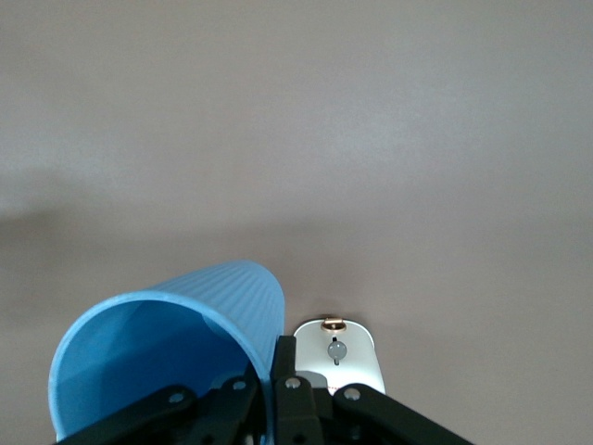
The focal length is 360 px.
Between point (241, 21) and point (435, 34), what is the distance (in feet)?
0.944

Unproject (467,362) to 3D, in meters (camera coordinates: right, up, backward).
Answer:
(0.280, -0.230, -0.592)

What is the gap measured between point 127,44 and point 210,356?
539mm

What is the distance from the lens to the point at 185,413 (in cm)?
10.5

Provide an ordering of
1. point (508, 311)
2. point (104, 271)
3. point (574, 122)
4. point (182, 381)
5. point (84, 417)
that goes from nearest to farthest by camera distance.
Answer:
point (84, 417) → point (182, 381) → point (574, 122) → point (508, 311) → point (104, 271)

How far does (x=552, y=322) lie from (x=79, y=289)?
0.795 m

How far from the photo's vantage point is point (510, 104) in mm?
527

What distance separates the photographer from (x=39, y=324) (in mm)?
638

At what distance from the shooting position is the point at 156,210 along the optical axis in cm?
59.0

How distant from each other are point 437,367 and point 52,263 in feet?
2.244

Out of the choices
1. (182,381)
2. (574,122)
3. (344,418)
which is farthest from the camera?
(574,122)

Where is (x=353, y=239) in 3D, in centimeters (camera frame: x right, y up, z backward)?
(8.7, -2.5, -57.4)

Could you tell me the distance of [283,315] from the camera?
20.4 centimetres

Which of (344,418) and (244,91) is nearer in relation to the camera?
(344,418)

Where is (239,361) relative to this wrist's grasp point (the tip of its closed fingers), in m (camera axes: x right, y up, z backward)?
(-0.025, -0.024, -0.055)

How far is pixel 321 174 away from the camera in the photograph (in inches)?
22.15

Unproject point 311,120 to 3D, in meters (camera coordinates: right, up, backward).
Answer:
(0.020, 0.158, -0.551)

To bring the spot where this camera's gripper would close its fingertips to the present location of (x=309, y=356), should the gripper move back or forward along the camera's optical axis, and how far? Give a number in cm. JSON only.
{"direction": "forward", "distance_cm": 31.5}

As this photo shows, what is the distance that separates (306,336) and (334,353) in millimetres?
95

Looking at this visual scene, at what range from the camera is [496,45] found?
0.516 meters

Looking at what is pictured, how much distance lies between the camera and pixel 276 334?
164 mm

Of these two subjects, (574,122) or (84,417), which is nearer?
(84,417)

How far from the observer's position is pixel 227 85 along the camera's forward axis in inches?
21.74

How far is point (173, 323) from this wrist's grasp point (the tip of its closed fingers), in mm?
70

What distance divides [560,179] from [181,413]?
2.042 ft

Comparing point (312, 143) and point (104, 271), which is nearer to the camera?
point (312, 143)

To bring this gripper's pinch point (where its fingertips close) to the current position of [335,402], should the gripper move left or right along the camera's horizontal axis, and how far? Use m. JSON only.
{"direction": "right", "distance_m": 0.022}
